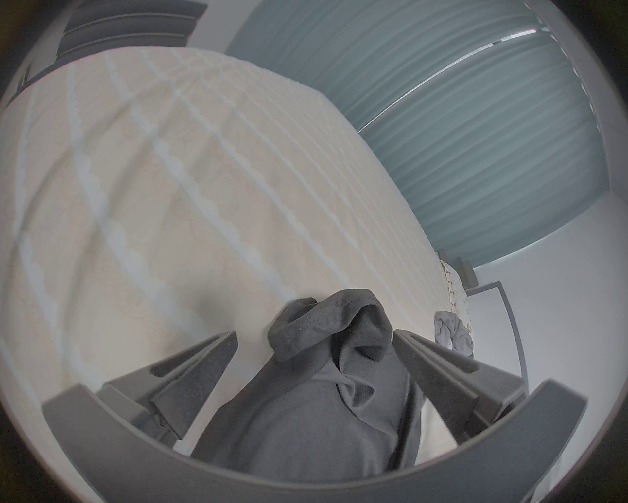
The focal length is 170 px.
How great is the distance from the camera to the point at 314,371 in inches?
5.26

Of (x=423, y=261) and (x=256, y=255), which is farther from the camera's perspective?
(x=423, y=261)

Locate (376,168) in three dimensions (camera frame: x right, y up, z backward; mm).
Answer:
(295, 383, -713)

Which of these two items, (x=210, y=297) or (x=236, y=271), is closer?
(x=210, y=297)

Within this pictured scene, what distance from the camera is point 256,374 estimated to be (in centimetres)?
10.6

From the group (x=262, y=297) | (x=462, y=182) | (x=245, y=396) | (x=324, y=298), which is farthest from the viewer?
(x=462, y=182)

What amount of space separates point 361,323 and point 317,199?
0.188 metres

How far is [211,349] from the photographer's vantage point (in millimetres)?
67

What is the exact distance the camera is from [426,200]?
3.974 feet

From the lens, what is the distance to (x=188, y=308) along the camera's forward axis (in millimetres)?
96

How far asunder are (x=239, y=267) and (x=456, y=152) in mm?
1548

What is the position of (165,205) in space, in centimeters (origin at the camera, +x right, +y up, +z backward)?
(-11.5, 3.6, -10.5)

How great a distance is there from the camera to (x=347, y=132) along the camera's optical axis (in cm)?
66.9

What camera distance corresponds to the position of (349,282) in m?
0.226

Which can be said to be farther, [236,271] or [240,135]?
[240,135]

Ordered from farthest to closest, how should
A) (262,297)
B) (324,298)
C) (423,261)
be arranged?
(423,261), (324,298), (262,297)

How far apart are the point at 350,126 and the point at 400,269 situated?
0.859m

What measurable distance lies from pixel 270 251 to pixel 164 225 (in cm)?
9.4

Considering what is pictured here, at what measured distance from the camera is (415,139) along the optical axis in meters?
0.988

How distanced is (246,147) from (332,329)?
0.744 ft

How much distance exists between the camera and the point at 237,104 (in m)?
0.211

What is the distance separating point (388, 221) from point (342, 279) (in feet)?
1.096

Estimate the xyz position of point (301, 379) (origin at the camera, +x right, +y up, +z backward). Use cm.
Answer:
(-1.0, -11.0, -12.4)
